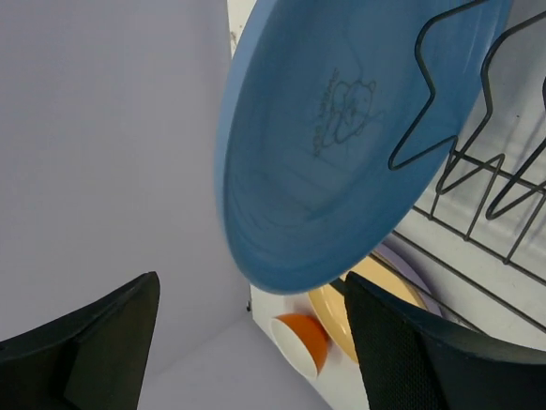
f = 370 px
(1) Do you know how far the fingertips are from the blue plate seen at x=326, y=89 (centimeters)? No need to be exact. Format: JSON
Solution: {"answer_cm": 8}
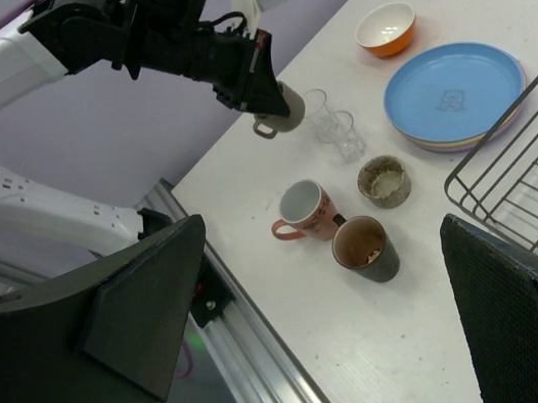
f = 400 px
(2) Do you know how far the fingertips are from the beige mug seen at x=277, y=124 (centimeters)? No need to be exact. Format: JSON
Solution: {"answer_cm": 42}
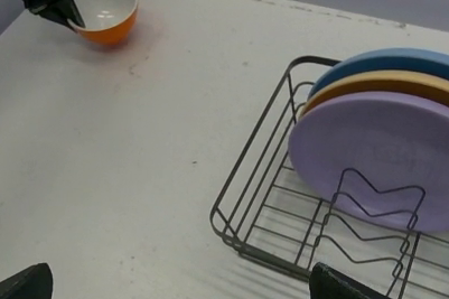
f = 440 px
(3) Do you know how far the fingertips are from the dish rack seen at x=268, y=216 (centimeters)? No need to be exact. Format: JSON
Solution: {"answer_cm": 40}
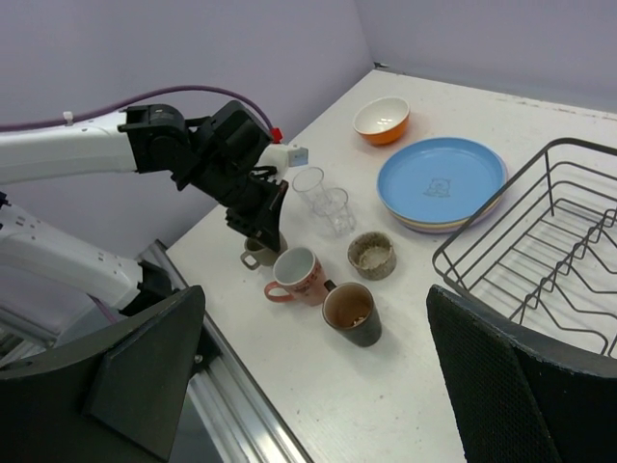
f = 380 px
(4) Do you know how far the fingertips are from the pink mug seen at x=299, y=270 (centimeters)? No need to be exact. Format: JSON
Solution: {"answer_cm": 43}
